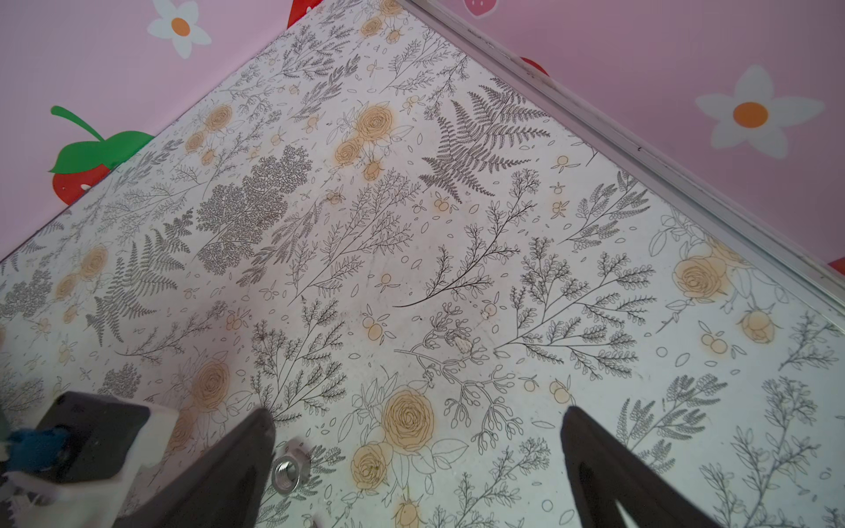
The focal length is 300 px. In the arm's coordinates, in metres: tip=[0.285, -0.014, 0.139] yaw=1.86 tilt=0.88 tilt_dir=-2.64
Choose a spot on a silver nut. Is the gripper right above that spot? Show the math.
Silver nut: pixel (288, 471)
Spot straight below the gripper: (462, 407)
Gap right in the picture: about -0.131 m
Gap up in the picture: about -0.044 m
Picture right, in the arm's axes = (cos(yaw), sin(yaw)) = (cos(1.86), sin(1.86)) = (-0.285, 0.958)
Picture up, in the arm's axes = (-sin(yaw), cos(yaw)) = (-0.958, -0.285)
Move = gap right * picture right + gap up * picture up = -0.131 * (-0.285, 0.958) + (-0.044) * (-0.958, -0.285) = (0.079, -0.113) m
New position = tip + move = (0.285, -0.014) + (0.079, -0.113) = (0.364, -0.127) m
Length of the move = sqrt(0.079^2 + (-0.113)^2) = 0.138 m
Lined up (within 0.02 m)? 0.138 >= 0.02, so no
